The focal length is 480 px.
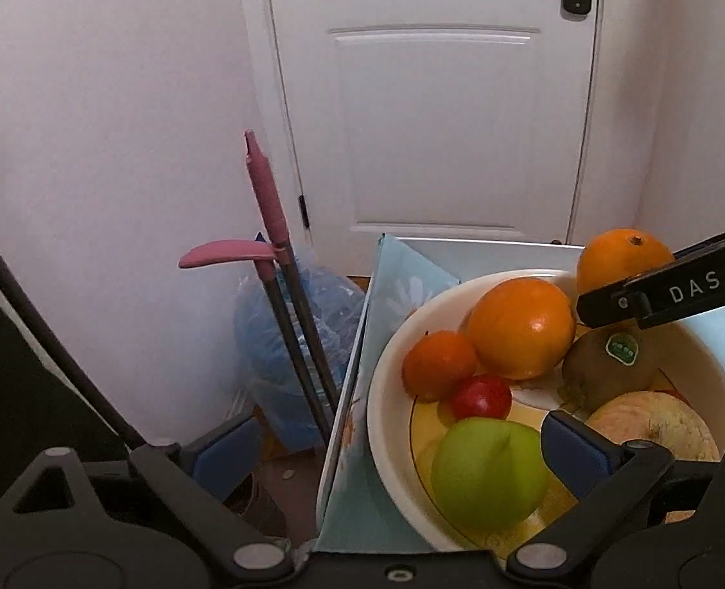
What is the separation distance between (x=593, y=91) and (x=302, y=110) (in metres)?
0.732

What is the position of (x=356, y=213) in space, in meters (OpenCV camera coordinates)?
(-0.020, -0.232, 1.367)

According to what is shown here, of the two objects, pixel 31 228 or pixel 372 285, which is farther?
pixel 31 228

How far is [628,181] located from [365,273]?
84.0cm

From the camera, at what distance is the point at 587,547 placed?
0.057m

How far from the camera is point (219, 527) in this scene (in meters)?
0.067

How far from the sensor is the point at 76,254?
0.593 m

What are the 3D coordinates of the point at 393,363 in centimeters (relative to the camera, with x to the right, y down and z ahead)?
(1.6, 3.7, 25.1)

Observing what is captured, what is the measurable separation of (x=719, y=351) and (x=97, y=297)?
750 millimetres

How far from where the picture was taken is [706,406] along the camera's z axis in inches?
8.39

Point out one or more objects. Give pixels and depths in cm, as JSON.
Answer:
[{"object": "small tangerine", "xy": [439, 363], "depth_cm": 23.9}, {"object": "green sticker", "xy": [623, 349], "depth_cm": 22.3}, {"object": "cream bowl", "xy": [388, 373], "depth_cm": 24.5}, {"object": "pale apple", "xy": [654, 424], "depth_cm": 16.2}, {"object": "pink-handled mop", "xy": [269, 225], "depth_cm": 45.1}, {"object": "red fruit", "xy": [481, 395], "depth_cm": 23.0}]

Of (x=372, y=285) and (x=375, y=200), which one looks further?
(x=375, y=200)

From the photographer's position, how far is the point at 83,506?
0.221 feet

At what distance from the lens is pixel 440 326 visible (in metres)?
0.276

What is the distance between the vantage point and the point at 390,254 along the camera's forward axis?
29.9cm

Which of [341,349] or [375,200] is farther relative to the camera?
[375,200]

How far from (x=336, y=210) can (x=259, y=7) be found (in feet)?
2.026

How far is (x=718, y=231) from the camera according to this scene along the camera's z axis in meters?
0.723
